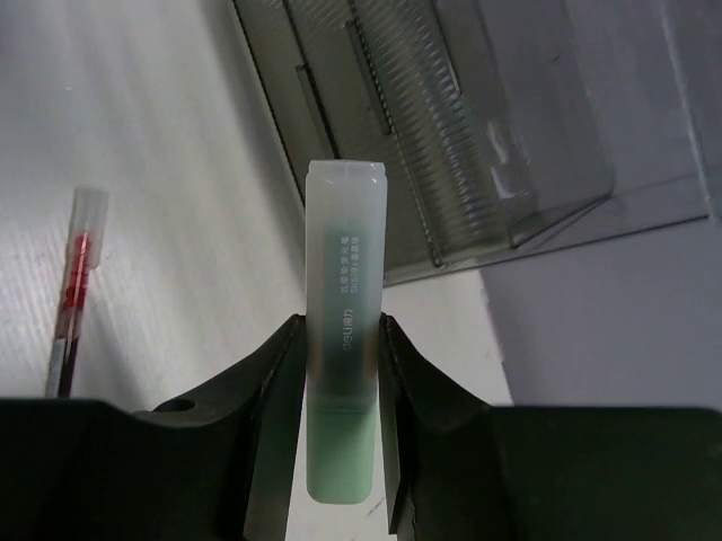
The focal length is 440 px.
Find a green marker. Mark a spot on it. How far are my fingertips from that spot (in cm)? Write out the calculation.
Where the fingertips would meet: at (342, 326), depth ~ 14.9 cm
Green marker: at (344, 191), depth ~ 12.4 cm
Forward = object depth - fingertip depth = 12.4 - 14.9 = -2.5 cm
Right of the fingertips ~ 0.2 cm
Down from the fingertips ~ -4.1 cm
Distance = sqrt(forward**2 + right**2 + down**2) = sqrt((-2.5)**2 + 0.2**2 + (-4.1)**2) = 4.8 cm
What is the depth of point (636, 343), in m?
0.418
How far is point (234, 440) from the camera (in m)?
0.060
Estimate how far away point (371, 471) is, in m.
0.145
